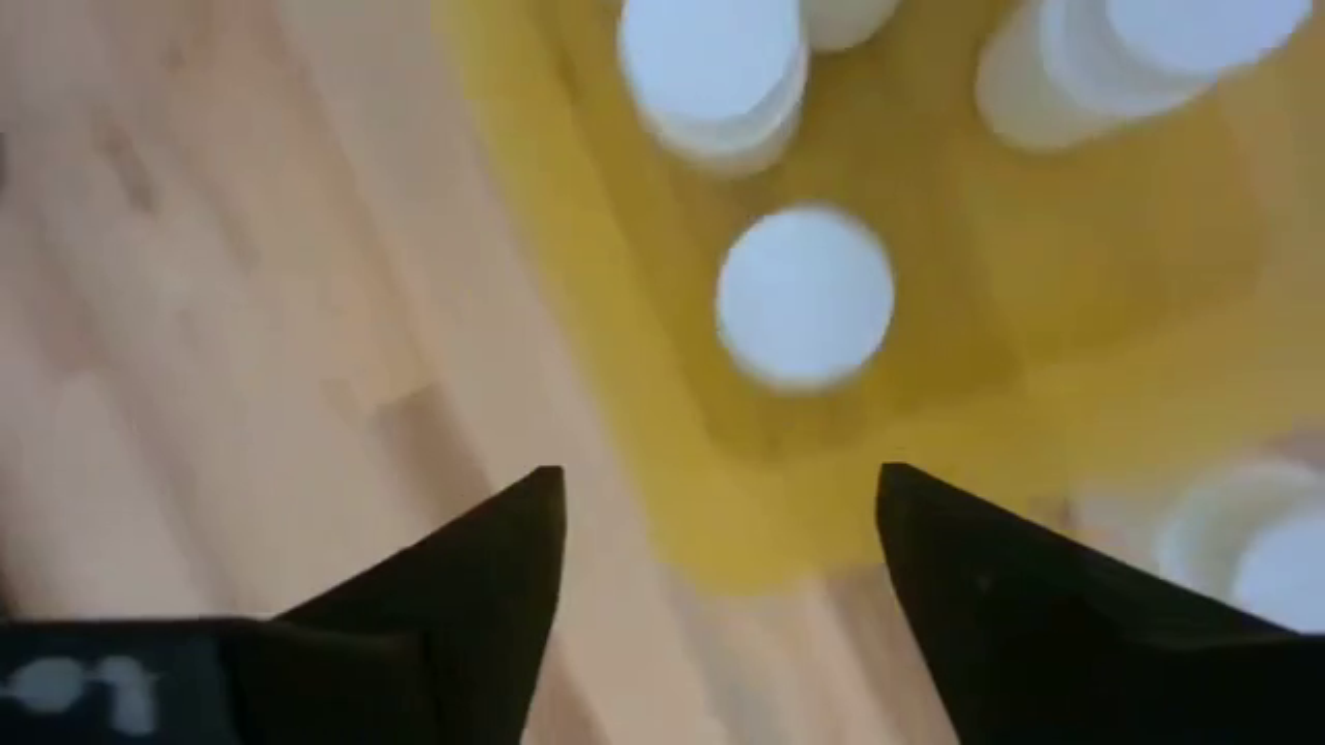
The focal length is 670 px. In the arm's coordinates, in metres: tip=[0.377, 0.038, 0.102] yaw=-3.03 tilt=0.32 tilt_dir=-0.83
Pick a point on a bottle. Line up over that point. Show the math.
Bottle: pixel (804, 296)
Going straight down, the gripper lands at: (765, 409)
Offset right in the picture ≈ 0.012 m
Offset up in the picture ≈ 0.033 m
Picture right, in the arm's axes = (cos(yaw), sin(yaw)) = (cos(-3.03), sin(-3.03)) = (-0.994, -0.111)
Picture up, in the arm's axes = (-sin(yaw), cos(yaw)) = (0.111, -0.994)
Move = offset right · picture right + offset up · picture up = 0.012 · (-0.994, -0.111) + 0.033 · (0.111, -0.994) = (-0.008, -0.034) m
Goal = tip + move = (0.377, 0.038) + (-0.008, -0.034) = (0.369, 0.004) m
Length of the move = √((-0.008)² + (-0.034)²) = 0.035 m
Lined up before moving (within 0.02 m)? 0.035 ≥ 0.02, so no
